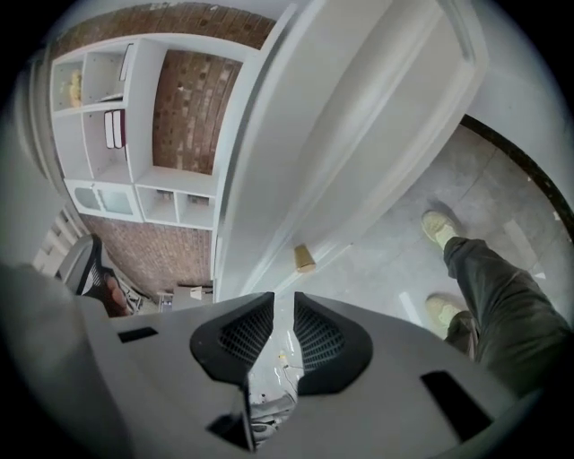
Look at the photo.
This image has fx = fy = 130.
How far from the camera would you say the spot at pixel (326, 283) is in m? approx. 0.892 m
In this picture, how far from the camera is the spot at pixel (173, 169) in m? approx. 0.665 m
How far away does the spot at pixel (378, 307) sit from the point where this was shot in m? approx. 0.560 m
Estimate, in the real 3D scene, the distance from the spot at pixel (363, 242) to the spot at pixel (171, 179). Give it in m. approx. 1.161 m
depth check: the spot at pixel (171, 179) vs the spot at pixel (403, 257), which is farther the spot at pixel (171, 179)
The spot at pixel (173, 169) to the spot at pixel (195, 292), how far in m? approx. 1.877 m
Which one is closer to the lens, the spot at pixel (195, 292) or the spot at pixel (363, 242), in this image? the spot at pixel (363, 242)
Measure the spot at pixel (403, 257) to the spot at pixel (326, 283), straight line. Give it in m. approx. 0.522 m
